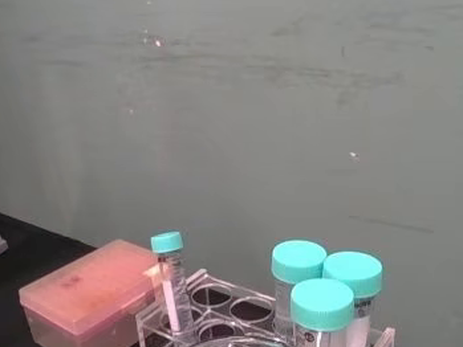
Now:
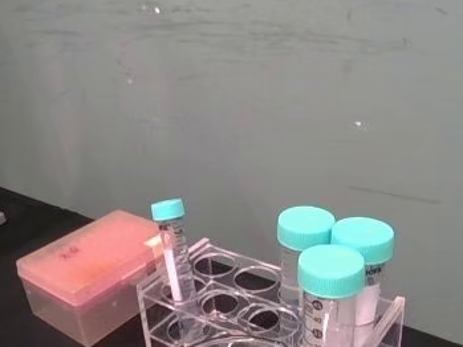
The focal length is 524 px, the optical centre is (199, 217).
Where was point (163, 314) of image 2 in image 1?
[161, 343]
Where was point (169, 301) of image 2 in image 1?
[167, 331]
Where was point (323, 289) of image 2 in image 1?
[314, 322]
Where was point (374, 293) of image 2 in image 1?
[365, 325]
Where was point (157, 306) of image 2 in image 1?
[155, 336]
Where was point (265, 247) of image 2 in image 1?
[262, 276]
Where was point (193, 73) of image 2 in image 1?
[192, 104]
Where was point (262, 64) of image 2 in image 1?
[259, 96]
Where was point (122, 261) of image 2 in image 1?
[122, 291]
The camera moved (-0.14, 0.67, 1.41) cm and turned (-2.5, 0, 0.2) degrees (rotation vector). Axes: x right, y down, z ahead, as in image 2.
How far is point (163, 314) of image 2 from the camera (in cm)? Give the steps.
In image 1: (161, 343)
Lens distortion: small
Without the rotation = (161, 343) rotated by (2.5, 0, -0.2) degrees = (162, 319)
Shift in y = 319 - 314 = 5 px, too small to triangulate
Depth ~ 37.5 cm
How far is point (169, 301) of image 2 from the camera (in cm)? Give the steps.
In image 1: (167, 331)
Lens distortion: small
Without the rotation = (167, 331) rotated by (2.5, 0, -0.2) degrees = (168, 307)
Shift in y = 307 - 301 = 6 px, too small to triangulate
Depth ~ 35.5 cm
